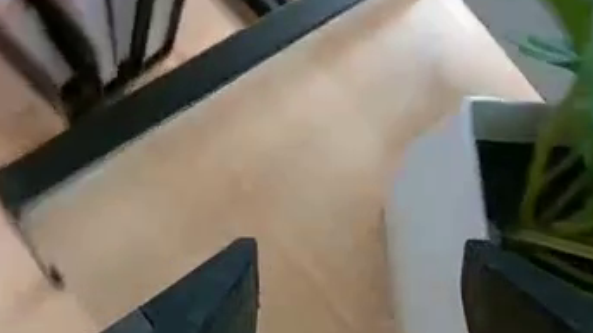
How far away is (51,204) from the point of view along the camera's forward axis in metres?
0.170

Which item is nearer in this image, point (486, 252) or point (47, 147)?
point (486, 252)

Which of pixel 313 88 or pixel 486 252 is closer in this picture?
pixel 486 252

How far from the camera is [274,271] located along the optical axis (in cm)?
18.4

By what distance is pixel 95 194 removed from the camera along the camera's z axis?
17.5cm

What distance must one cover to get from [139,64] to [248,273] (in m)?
0.264

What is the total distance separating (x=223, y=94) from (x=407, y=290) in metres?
0.092

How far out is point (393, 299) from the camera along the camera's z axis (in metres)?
0.194

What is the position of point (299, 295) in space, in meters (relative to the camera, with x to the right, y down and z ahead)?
(0.001, 0.042, 0.184)

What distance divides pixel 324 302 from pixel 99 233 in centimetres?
7.4

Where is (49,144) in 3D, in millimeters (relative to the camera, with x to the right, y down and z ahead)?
(-71, -6, 166)

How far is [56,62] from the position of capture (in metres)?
0.278

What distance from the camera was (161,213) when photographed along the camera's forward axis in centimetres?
17.9

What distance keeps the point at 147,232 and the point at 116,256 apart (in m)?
0.012

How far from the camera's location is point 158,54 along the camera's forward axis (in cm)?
33.9

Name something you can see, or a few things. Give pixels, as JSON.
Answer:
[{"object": "pot", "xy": [438, 237]}]

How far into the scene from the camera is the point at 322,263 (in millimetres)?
190

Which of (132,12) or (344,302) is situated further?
(132,12)
